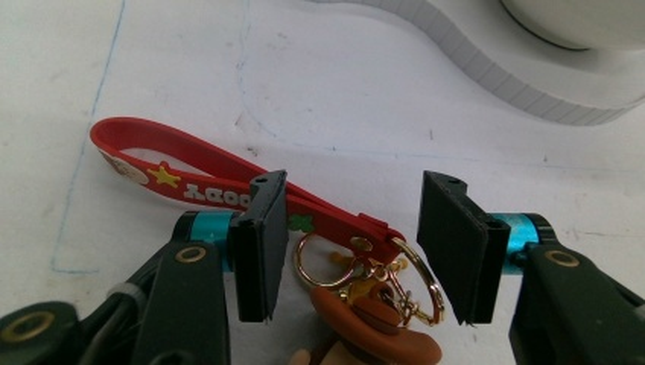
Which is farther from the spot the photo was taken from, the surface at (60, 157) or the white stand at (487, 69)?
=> The white stand at (487, 69).
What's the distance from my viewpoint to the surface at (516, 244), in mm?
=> 73 millimetres.
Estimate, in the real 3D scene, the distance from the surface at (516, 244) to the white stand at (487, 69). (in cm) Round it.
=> 13 centimetres.
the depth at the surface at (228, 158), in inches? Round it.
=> 4 inches.
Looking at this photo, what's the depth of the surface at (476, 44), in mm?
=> 174 millimetres.
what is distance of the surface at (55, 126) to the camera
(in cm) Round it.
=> 12 centimetres.
